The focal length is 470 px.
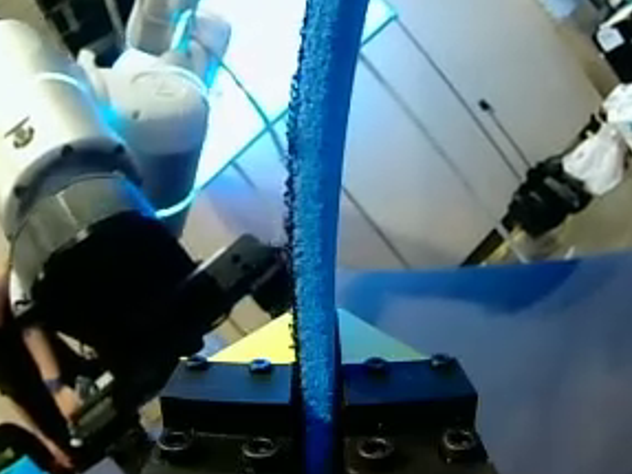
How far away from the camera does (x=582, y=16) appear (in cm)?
214.1

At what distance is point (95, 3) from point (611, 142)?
5.519m

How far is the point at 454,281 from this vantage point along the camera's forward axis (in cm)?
55.0

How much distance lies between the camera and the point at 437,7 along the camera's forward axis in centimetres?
224.1

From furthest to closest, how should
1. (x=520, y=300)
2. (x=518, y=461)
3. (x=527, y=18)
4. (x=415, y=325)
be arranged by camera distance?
(x=527, y=18) > (x=415, y=325) > (x=520, y=300) > (x=518, y=461)

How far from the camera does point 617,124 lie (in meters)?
1.690

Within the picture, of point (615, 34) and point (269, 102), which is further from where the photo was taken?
point (615, 34)

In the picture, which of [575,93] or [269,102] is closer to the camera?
[269,102]

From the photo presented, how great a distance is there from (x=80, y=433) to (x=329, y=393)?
0.172 m

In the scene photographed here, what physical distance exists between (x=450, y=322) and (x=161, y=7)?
490 millimetres

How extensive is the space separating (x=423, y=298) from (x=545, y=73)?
2.327m

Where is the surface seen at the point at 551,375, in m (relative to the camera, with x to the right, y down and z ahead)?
(0.161, 0.105, 0.288)

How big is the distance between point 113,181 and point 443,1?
99.78 inches

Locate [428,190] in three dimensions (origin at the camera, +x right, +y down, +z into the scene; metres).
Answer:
(0.565, -0.222, 2.297)

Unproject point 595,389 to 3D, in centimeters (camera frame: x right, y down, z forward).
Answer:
(17.0, 10.4, 24.3)

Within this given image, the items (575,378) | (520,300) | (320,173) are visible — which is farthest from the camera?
(520,300)

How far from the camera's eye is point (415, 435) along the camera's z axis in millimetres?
78

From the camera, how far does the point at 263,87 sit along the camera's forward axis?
5.366 ft

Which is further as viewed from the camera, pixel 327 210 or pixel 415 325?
pixel 415 325

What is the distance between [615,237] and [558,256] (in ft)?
0.967

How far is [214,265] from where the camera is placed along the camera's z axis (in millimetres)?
220

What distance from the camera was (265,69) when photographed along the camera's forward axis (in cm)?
160.7

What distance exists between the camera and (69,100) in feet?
0.801
